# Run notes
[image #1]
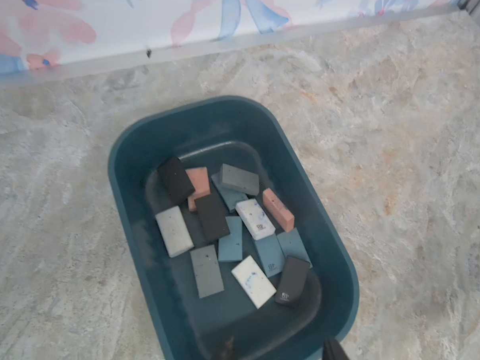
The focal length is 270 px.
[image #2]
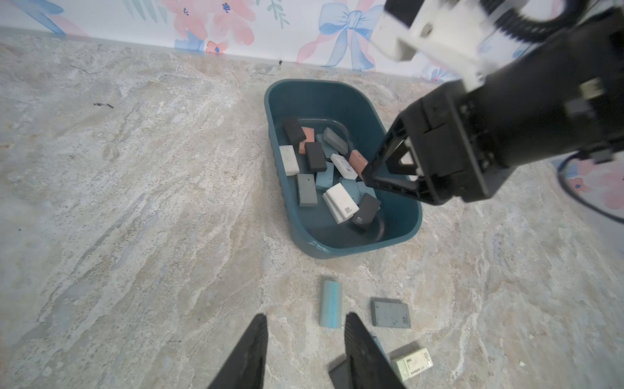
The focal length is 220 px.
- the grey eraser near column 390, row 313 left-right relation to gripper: right
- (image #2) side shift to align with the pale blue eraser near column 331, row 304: right by 2.5 cm
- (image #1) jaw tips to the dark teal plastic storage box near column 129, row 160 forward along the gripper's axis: 18.1 cm
